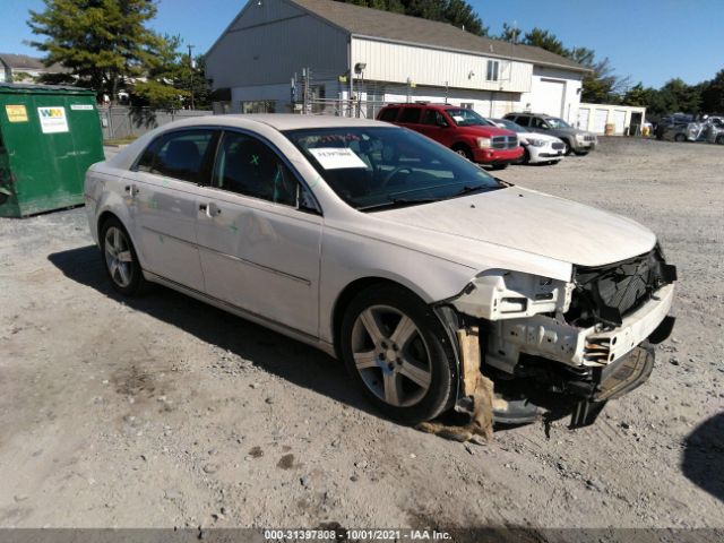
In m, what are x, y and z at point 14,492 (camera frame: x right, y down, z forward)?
(-1.62, 1.03, 2.60)

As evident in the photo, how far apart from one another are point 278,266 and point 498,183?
71.0 inches

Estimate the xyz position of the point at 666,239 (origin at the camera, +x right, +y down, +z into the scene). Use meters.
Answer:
(3.94, -0.42, 7.20)

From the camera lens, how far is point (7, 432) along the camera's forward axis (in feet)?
10.1

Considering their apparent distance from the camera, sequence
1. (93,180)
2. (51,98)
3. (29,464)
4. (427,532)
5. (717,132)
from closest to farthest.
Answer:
(427,532), (29,464), (93,180), (51,98), (717,132)

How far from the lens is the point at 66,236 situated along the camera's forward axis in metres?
7.39

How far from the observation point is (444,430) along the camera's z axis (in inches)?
119

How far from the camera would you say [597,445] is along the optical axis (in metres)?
2.96

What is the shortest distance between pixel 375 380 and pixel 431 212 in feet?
3.37

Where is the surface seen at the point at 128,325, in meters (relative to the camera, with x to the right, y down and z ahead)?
(-1.90, 0.44, 4.52)

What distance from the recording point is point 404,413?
3.06 meters

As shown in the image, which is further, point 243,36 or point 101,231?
point 243,36

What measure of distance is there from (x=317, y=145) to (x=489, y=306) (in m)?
1.64

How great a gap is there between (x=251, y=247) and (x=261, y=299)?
35 centimetres

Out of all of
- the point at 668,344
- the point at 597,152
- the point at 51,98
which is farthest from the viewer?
the point at 597,152

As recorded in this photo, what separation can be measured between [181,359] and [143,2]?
40.1 meters

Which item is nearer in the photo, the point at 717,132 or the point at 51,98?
the point at 51,98

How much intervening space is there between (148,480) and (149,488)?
0.06 meters

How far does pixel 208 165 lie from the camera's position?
4016mm

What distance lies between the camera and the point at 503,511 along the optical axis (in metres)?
2.49

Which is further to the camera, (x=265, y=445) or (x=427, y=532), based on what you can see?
(x=265, y=445)

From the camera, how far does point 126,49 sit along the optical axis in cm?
3759

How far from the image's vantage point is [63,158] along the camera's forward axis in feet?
29.5
